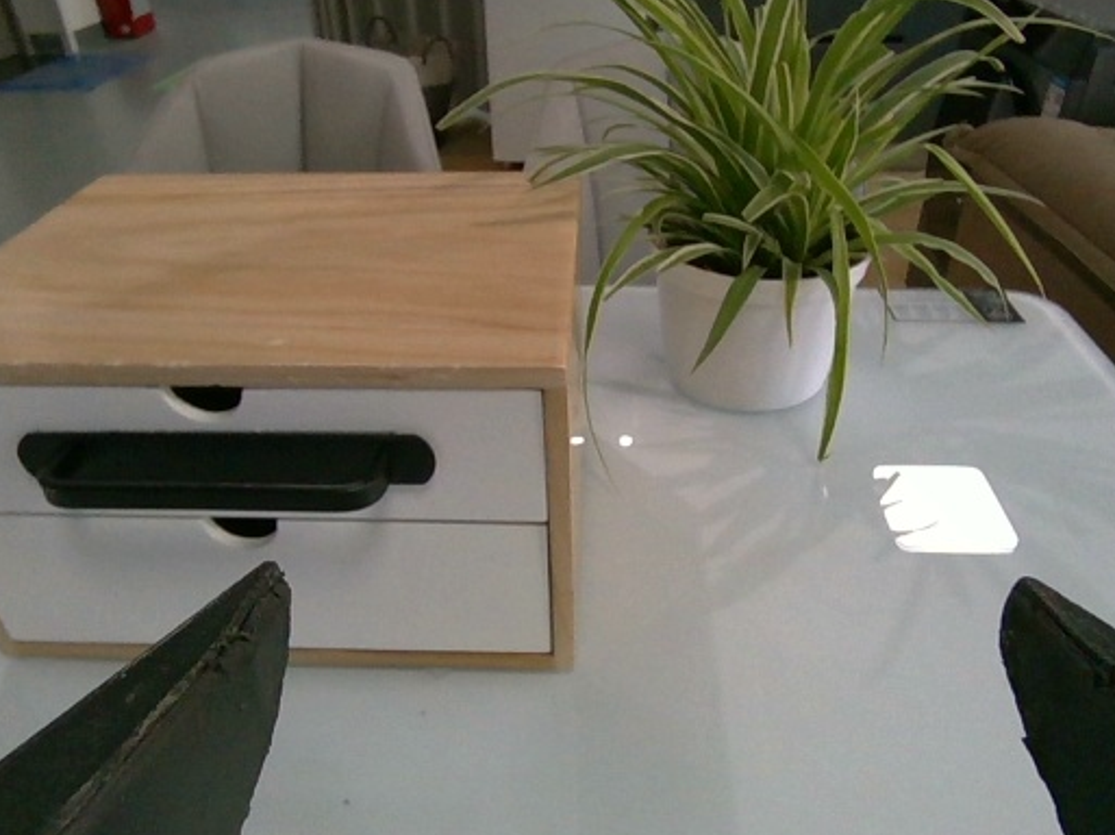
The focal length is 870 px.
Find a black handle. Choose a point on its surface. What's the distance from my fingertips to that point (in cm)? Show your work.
Where the fingertips would meet: at (642, 603), depth: about 10.0 cm
Black handle: at (103, 468), depth: about 40.9 cm
Ahead = object depth - fingertip depth = 40.9 - 10.0 = 30.9 cm
Right of the fingertips: about -23.2 cm
Down from the fingertips: about 0.6 cm
Straight-line distance = sqrt(ahead^2 + right^2 + down^2) = sqrt(30.9^2 + (-23.2)^2 + 0.6^2) = 38.6 cm
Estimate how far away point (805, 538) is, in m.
0.61
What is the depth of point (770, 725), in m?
0.48
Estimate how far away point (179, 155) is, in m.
1.20
